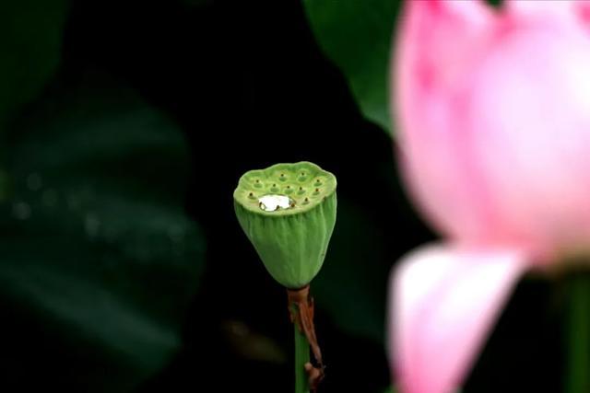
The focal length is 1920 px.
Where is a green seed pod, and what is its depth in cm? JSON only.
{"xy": [288, 218], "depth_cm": 133.9}
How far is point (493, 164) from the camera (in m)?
1.039
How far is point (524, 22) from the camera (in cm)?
105.4
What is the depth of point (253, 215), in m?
1.343
